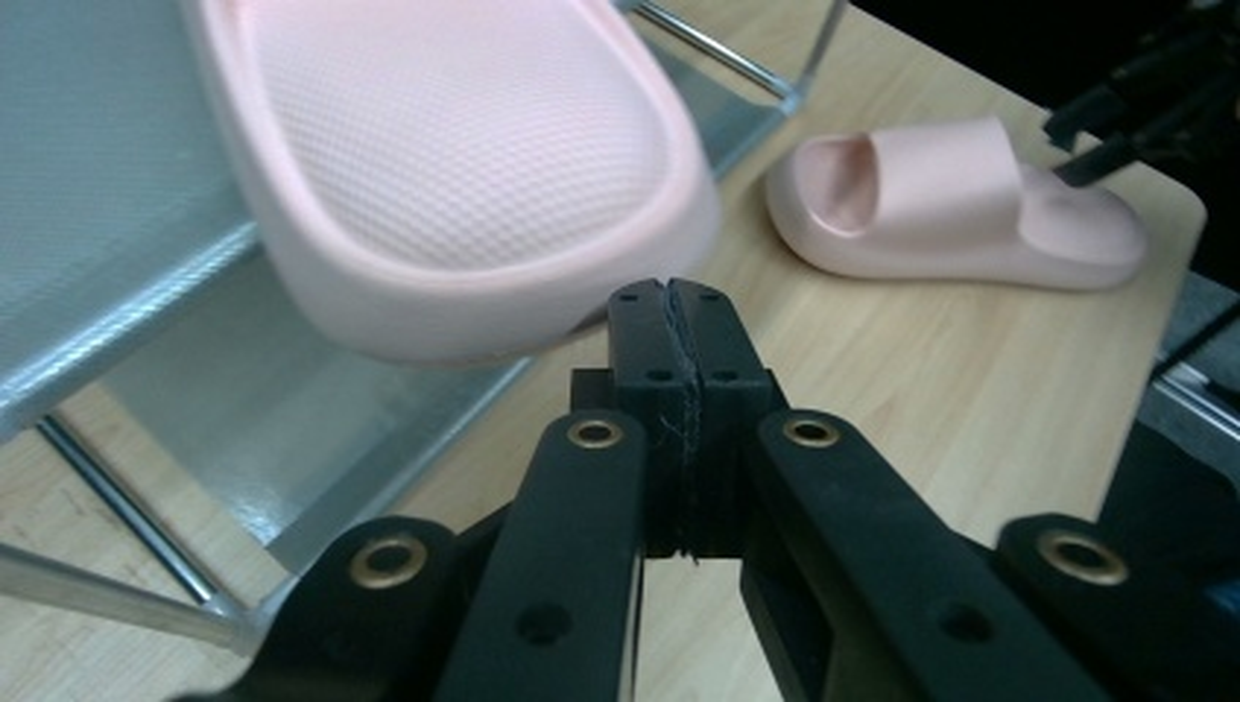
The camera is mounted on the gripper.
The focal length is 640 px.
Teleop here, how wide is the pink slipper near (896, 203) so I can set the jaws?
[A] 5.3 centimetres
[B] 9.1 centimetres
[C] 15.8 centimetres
[B] 9.1 centimetres
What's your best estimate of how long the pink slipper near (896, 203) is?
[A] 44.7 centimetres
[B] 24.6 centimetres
[B] 24.6 centimetres
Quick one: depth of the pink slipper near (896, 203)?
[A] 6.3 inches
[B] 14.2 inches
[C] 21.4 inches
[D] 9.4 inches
[B] 14.2 inches
